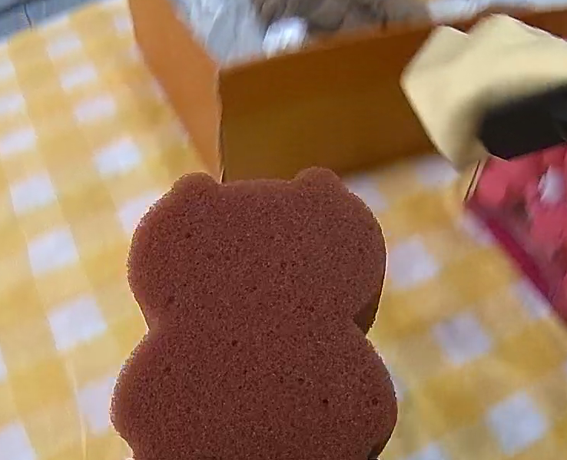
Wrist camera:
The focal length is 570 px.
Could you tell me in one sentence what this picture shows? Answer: A reddish-brown, bear-shaped sponge is held up over a yellow and white checked cloth, with an open orange box and some pink items behind it.
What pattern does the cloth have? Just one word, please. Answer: Checked
Which is more close to camera, the spot at column 71, row 186 or the brown bear-shaped sponge at column 256, row 362? Answer: The brown bear-shaped sponge at column 256, row 362.
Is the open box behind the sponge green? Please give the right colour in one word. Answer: Orange
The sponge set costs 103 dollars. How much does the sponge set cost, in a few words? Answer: 103 dollars
Camera-to-spot at column 340, row 375 range? No need to be exact. Answer: Approx. 11 cm.
What's the distance from my viewpoint to the spot at column 253, row 226? No need to be exact. Answer: Approx. 13 cm.
Can you measure the brown bear-shaped sponge at column 256, row 362 to the spot at column 340, row 375? No need to be exact. Answer: Approx. 2 cm.
